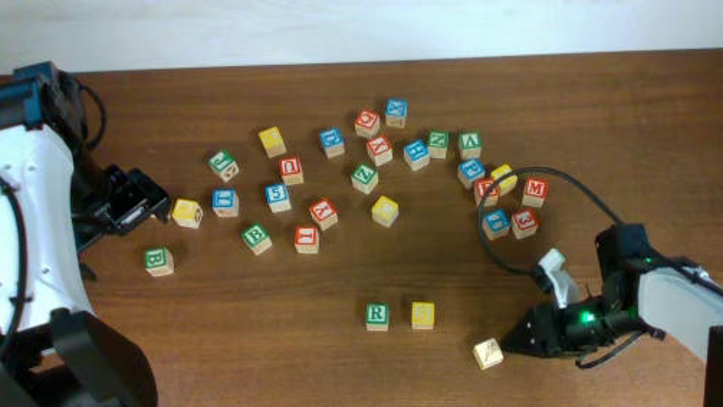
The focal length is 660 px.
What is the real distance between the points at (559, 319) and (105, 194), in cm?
53.3
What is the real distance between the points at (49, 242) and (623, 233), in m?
0.597
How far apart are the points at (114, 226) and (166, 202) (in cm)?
6.3
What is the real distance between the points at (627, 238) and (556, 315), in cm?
12.5
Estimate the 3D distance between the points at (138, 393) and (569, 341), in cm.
50.3
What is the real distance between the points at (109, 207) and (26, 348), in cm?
23.3
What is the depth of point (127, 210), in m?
0.711
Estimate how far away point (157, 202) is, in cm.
74.0
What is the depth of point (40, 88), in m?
0.555
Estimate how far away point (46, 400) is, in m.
0.504
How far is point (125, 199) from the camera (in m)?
0.717
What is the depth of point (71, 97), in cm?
65.7
